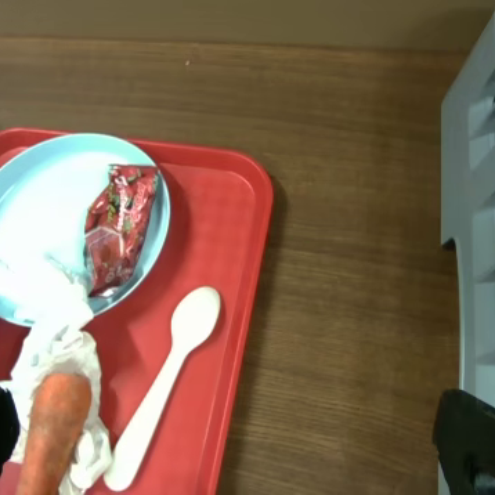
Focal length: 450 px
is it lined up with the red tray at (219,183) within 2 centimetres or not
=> no
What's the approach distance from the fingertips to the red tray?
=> 31.5 centimetres
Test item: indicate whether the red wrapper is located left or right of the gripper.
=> left
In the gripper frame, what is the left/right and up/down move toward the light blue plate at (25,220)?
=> left 18.0 centimetres, down 7.7 centimetres
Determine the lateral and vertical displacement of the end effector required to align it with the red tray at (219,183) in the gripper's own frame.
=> left 0.4 centimetres, down 4.5 centimetres
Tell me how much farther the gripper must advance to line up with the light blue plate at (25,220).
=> 30.6 centimetres
